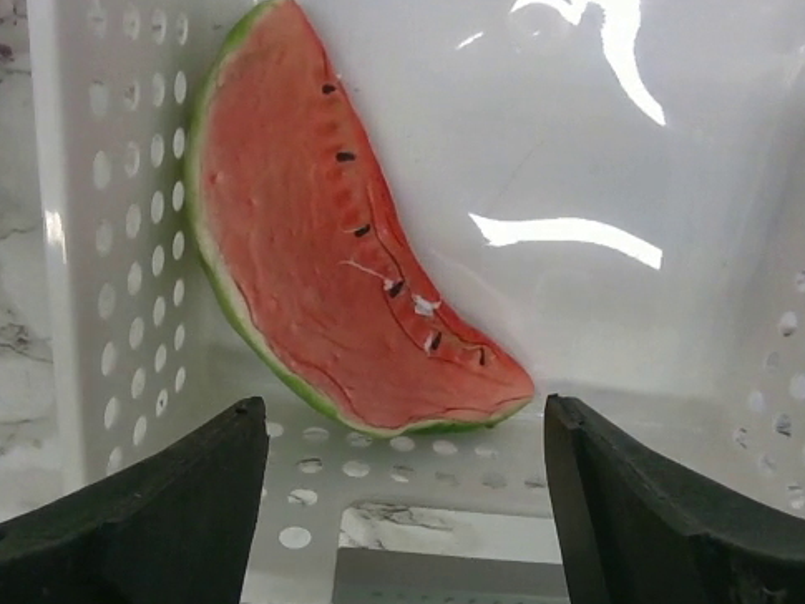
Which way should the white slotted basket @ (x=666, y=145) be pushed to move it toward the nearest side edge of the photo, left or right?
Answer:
right
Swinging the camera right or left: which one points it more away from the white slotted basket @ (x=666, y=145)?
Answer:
left
